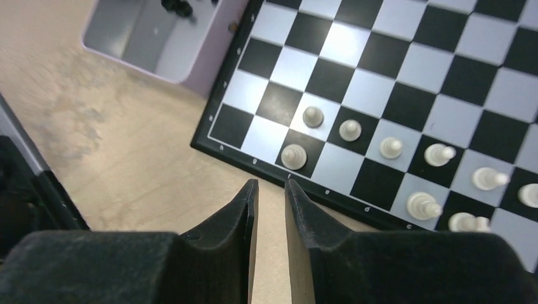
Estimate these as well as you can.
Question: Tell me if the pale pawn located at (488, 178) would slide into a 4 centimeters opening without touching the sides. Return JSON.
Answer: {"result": true}

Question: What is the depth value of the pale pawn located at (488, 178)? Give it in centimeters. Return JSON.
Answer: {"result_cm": 18.6}

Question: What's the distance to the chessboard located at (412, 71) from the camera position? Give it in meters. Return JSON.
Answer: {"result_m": 0.207}

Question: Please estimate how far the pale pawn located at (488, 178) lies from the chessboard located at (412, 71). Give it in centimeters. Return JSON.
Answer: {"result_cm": 9.3}

